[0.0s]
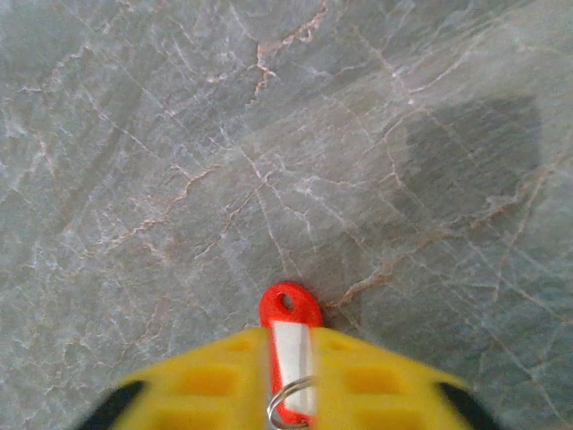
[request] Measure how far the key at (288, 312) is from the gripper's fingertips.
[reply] My estimate: 0.013 meters.
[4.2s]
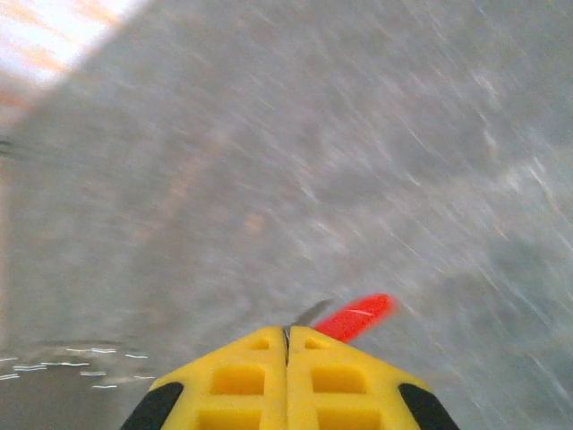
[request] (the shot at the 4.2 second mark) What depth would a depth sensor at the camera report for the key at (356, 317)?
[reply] About 0.256 meters from the camera.
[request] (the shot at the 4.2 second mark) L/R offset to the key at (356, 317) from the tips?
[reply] Around 0.048 meters to the right.
